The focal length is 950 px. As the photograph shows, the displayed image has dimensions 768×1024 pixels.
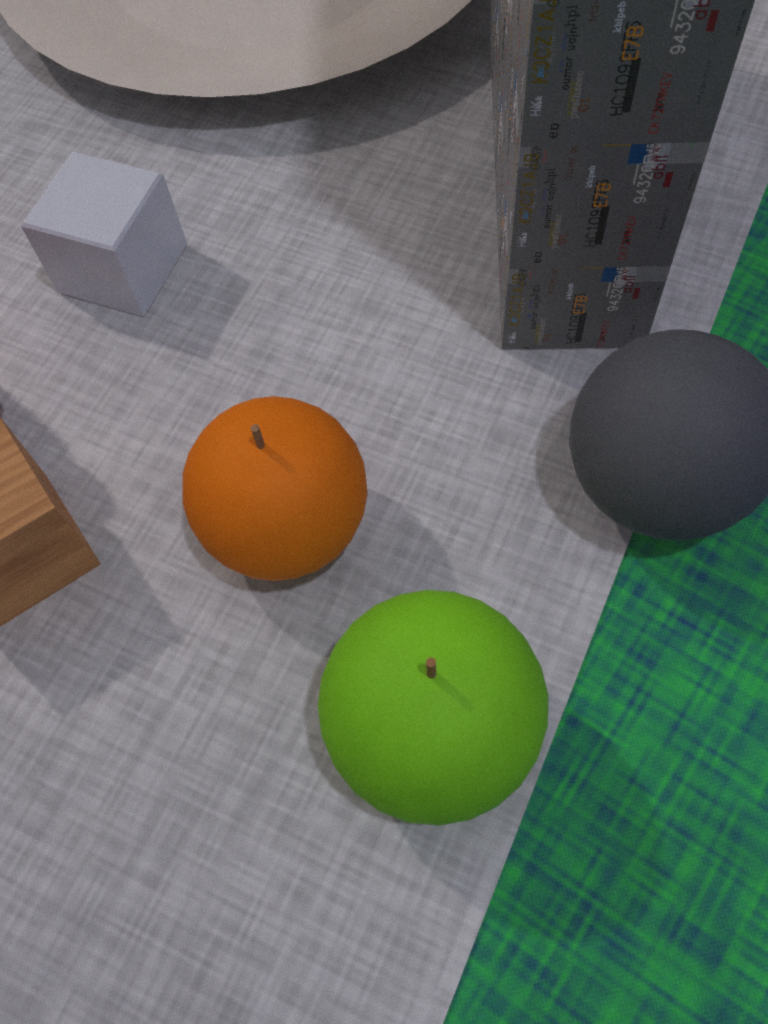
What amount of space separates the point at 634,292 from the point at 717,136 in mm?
125

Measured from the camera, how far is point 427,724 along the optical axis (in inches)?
9.44

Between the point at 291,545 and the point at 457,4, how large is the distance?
0.275 meters

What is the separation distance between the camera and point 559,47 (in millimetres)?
244

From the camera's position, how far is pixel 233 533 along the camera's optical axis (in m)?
0.284

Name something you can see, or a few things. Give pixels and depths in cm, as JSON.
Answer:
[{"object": "block", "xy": [106, 233], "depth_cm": 34.5}]

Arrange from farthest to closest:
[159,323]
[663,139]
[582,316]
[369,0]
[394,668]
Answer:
[369,0], [159,323], [582,316], [663,139], [394,668]

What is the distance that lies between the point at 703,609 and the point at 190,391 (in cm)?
20.1

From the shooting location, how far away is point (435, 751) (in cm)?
24.0

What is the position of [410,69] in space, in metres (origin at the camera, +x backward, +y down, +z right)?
(-0.433, -0.202, 0.012)

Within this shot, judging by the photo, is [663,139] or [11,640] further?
[11,640]

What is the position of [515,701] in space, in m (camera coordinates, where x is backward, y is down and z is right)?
(-0.247, 0.049, 0.034)

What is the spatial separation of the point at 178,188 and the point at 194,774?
0.820 feet

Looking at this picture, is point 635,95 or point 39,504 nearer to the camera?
point 635,95

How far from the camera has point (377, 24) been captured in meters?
0.432

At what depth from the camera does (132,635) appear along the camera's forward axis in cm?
31.8

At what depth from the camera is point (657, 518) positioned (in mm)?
284

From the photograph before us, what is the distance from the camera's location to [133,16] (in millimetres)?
454
